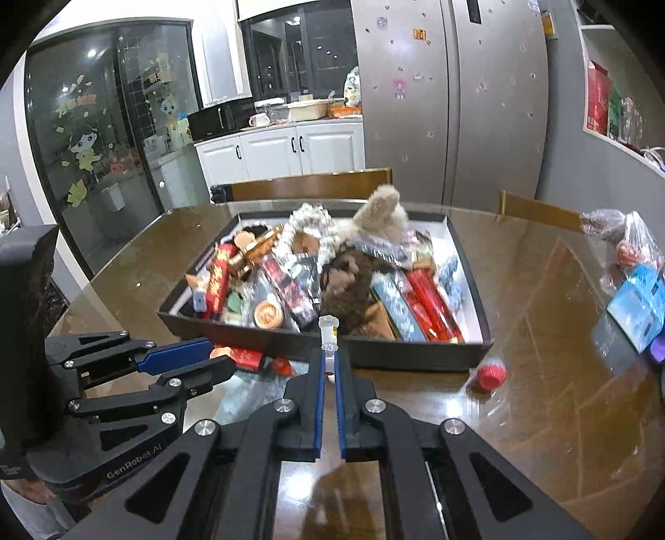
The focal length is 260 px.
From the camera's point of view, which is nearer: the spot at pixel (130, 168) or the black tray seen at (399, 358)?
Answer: The black tray seen at (399, 358)
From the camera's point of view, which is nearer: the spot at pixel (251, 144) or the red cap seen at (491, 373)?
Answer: The red cap seen at (491, 373)
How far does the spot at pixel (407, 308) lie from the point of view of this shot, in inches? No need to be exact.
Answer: 8 in
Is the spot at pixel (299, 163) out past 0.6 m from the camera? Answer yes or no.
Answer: Yes
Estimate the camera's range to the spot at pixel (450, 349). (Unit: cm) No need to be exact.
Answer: 17 cm
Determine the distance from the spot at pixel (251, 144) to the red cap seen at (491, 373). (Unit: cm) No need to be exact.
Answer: 187 cm
